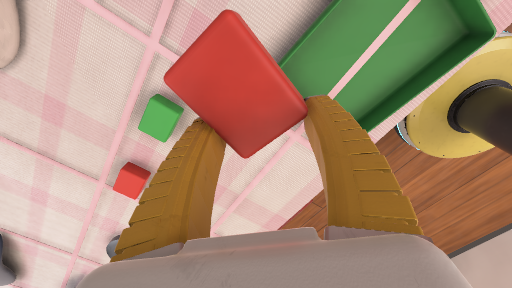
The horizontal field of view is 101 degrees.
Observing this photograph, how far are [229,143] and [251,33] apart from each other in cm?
7.2

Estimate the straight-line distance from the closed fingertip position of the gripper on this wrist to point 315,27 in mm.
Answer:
221

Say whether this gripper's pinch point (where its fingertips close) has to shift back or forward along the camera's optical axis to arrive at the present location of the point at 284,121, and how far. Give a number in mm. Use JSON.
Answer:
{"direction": "back", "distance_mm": 27}

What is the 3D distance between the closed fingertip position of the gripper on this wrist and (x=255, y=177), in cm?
35.6

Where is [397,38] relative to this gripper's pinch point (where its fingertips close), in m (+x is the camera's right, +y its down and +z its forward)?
(0.226, -0.157, 0.181)

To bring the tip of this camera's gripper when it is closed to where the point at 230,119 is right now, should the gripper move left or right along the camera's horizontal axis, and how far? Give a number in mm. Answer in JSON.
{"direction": "left", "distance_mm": 22}

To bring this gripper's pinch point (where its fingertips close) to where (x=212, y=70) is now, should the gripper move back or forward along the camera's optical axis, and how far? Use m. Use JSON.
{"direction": "back", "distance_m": 0.041}

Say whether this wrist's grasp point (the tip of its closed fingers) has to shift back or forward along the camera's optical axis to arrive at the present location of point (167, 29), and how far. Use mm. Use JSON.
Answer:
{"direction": "forward", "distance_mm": 196}

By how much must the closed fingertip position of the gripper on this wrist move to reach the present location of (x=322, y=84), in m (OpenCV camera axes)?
(0.117, -0.094, 0.224)

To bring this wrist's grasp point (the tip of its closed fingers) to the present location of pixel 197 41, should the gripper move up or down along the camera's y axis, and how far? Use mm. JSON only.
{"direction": "up", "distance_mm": 43}

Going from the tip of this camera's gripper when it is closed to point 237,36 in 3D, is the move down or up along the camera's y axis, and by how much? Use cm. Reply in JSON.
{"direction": "up", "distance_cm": 4.4}

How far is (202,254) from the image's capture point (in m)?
0.052

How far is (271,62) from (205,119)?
0.056 m

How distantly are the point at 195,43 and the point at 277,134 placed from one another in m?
0.075

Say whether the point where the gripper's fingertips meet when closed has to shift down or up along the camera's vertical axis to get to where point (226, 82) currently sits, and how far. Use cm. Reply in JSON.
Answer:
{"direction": "up", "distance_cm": 2.2}

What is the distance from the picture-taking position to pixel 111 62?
396 millimetres

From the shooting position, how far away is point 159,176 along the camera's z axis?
0.336 feet

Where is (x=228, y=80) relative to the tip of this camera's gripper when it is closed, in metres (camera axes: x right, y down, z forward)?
(-0.022, -0.023, -0.038)

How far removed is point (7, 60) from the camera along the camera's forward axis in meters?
0.394

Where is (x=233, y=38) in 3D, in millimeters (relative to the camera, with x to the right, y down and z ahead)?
(-12, -58, 118)
